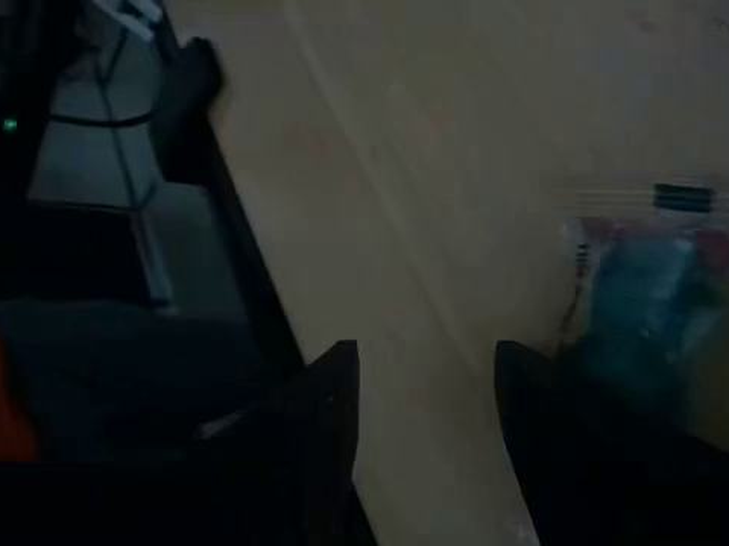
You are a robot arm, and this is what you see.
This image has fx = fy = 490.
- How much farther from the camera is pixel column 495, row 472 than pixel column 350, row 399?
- My estimate is 0.9 in.
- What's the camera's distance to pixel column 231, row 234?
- 7.3 in or so.
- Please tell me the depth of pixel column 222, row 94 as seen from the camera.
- Pixel column 222, row 94 sits about 7.3 in away.
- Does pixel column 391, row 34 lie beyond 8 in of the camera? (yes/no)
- no
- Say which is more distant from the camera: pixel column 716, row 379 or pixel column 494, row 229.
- That would be pixel column 494, row 229.
